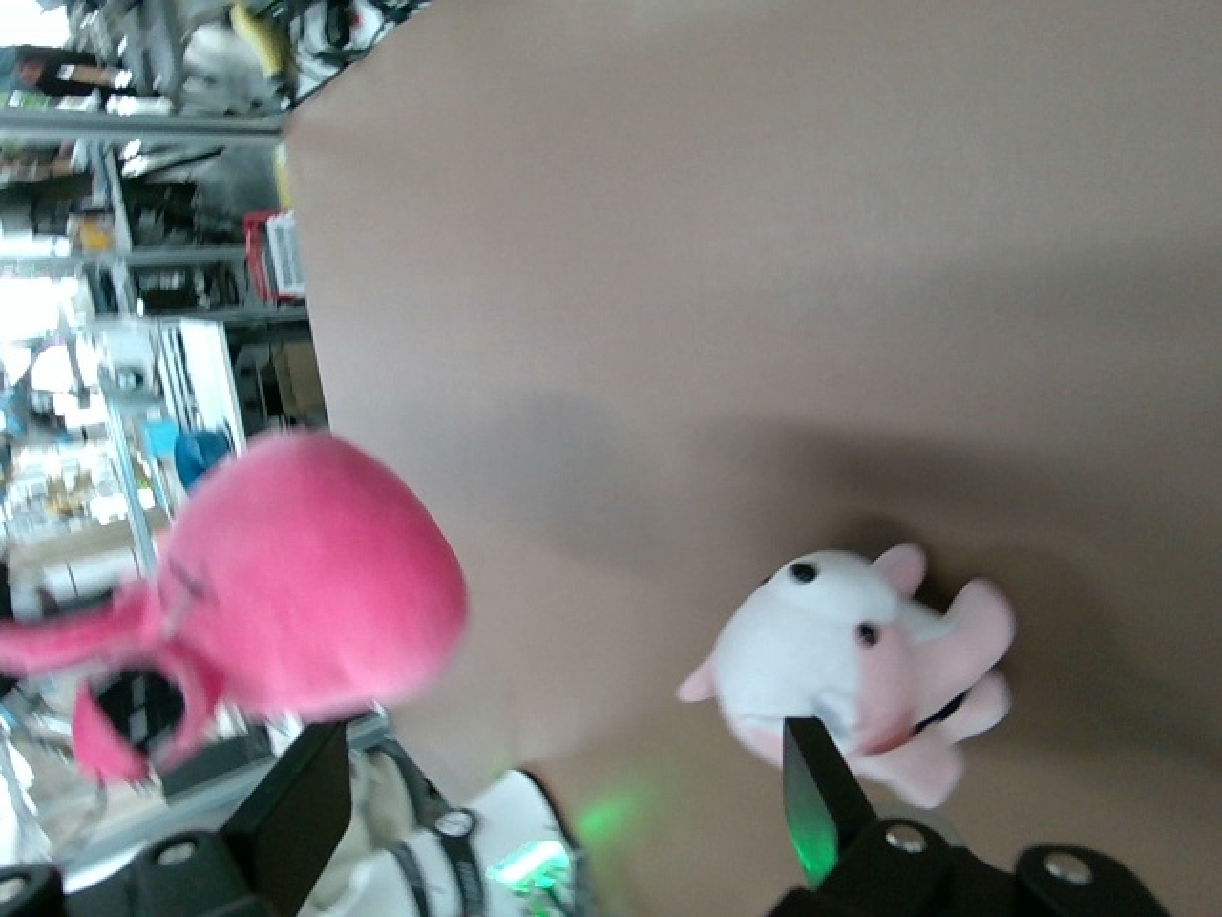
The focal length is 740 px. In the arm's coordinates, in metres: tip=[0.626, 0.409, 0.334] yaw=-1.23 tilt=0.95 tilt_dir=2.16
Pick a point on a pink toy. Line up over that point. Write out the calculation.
Pink toy: pixel (833, 644)
Going straight down, the gripper lands at: (1139, 451)
Offset right in the image ≈ -0.064 m
Offset up in the image ≈ -0.082 m
Image right, in the arm's axes = (cos(yaw), sin(yaw)) = (cos(-1.23), sin(-1.23)) = (0.334, -0.942)
Image up, in the arm's axes = (-sin(yaw), cos(yaw)) = (0.942, 0.334)
Move = offset right * image right + offset up * image up = -0.064 * (0.334, -0.942) + (-0.082) * (0.942, 0.334) = (-0.099, 0.033) m
New position = tip + move = (0.626, 0.409) + (-0.099, 0.033) = (0.527, 0.442) m
Distance to move = sqrt((-0.099)^2 + 0.033^2) = 0.104 m
Lined up before the move (within 0.02 m)? 0.104 >= 0.02, so no
